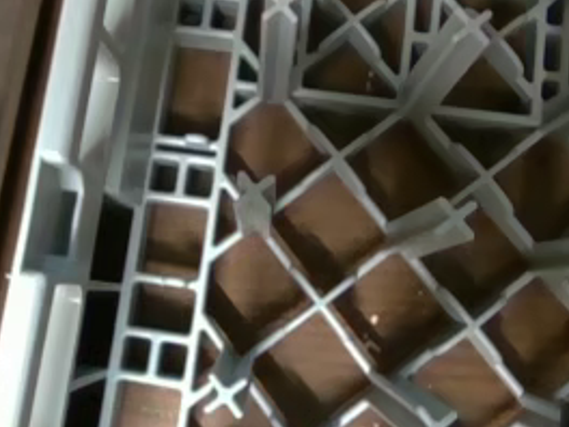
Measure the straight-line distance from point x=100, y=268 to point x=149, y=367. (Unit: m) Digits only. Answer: 0.042
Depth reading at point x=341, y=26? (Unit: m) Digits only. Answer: 0.267
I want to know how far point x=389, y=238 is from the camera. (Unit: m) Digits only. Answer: 0.262
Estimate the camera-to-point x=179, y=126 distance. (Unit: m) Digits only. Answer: 0.279
